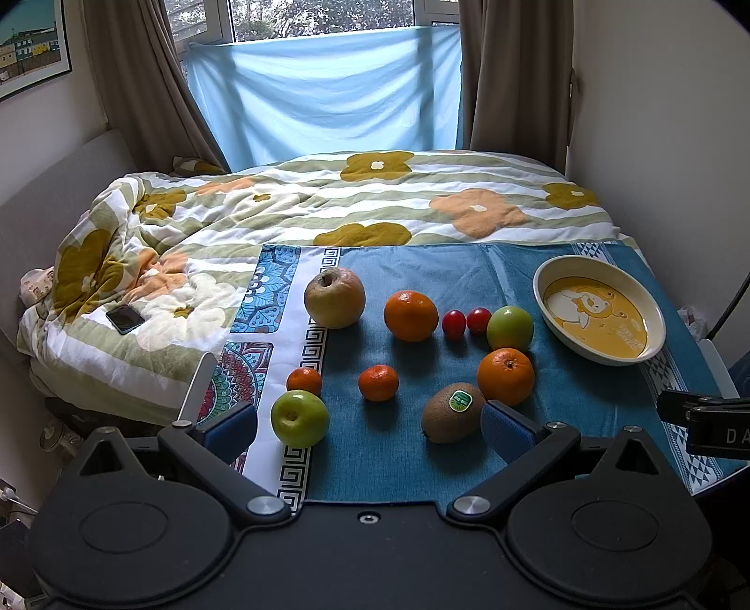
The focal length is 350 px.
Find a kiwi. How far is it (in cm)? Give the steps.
Position in the image: (451, 413)
Edge pixels: (421, 427), (484, 399)
Apparent size = √((484 − 421)² + (427 − 399)²) = 69 px
True size ≈ 6.4 cm
Depth = focal length × true size ÷ apparent size = 350 × 6.4 ÷ 69 = 32.5 cm
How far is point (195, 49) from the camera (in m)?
1.14
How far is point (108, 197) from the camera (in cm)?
81.4
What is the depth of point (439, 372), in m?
0.37
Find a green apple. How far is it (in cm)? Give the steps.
Position in the image: (300, 419)
Edge pixels: (270, 419), (329, 419)
Apparent size = 329 − 270 = 59 px
True size ≈ 5.3 cm
Depth = focal length × true size ÷ apparent size = 350 × 5.3 ÷ 59 = 31.4 cm
